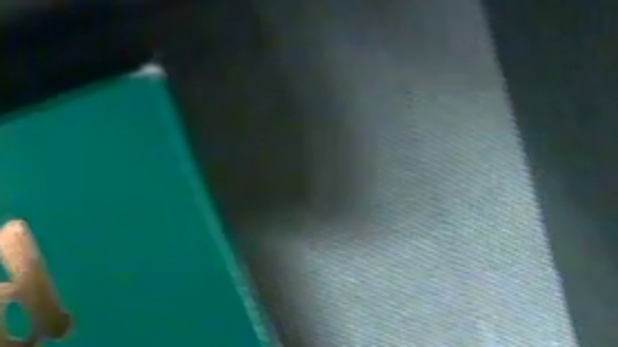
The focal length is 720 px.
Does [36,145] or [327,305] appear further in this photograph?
[327,305]

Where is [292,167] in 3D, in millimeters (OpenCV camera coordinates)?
(-2, -1, 126)

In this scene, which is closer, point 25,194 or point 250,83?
point 25,194

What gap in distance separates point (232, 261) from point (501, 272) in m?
0.069

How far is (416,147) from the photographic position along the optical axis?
0.424ft

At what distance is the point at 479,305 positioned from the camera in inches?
5.34

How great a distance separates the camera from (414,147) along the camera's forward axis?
129 mm

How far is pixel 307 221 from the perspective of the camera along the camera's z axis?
0.128 m

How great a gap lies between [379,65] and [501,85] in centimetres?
2.3

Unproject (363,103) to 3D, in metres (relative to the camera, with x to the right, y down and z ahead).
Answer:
(0.010, -0.012, 0.127)

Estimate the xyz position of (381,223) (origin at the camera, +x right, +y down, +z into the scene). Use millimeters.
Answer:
(13, 9, 130)

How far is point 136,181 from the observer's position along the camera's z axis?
82 millimetres

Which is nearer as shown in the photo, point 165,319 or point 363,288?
point 165,319

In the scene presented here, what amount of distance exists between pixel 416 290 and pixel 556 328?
32mm

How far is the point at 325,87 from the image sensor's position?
0.411 feet

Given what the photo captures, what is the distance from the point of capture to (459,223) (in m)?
0.132

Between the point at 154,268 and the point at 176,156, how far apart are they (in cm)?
1.3

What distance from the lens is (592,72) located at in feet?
0.321

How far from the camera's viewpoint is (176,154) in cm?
8.2

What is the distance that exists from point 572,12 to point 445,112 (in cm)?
3.5

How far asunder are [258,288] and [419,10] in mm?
56
